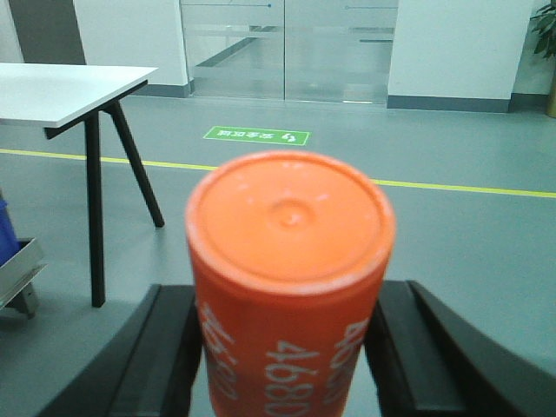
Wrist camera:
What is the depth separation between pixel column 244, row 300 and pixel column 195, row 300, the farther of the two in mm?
25 mm

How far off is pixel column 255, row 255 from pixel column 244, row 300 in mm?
8 mm

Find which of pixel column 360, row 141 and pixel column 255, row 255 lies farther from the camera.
pixel column 360, row 141

